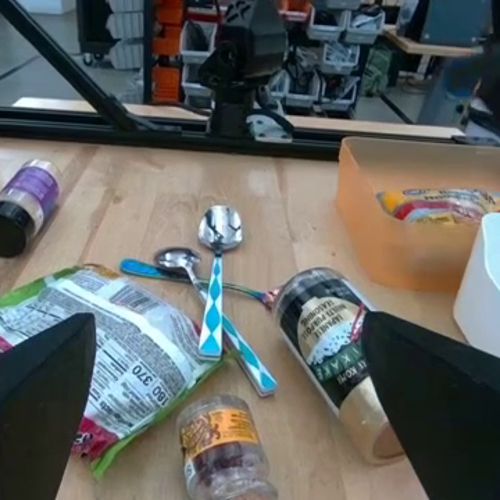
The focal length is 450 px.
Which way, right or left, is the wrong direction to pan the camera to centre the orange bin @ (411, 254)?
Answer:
Left.
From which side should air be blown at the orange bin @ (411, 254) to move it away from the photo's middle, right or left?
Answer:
Left.
